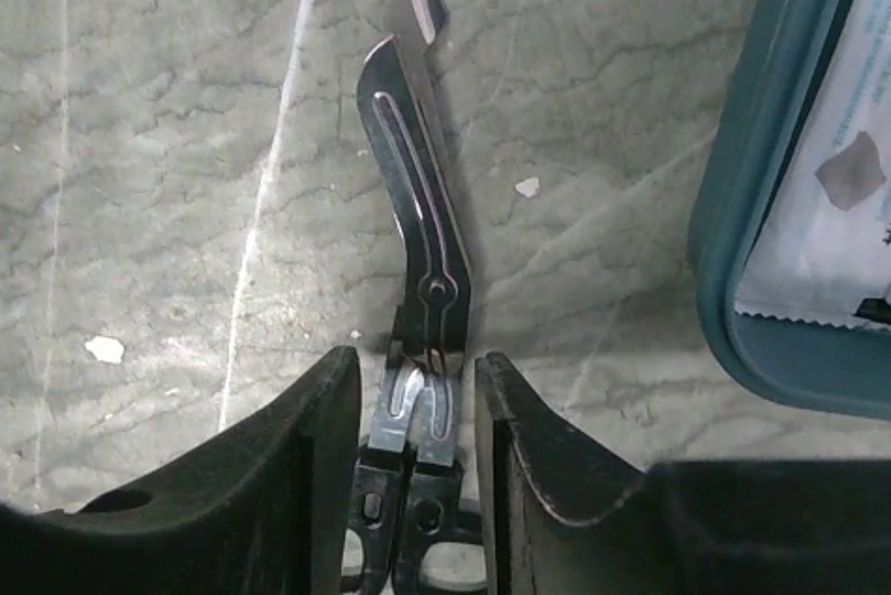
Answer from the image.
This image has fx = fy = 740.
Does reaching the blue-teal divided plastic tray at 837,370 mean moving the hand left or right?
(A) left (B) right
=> B
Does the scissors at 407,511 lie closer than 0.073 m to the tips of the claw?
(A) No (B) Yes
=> B
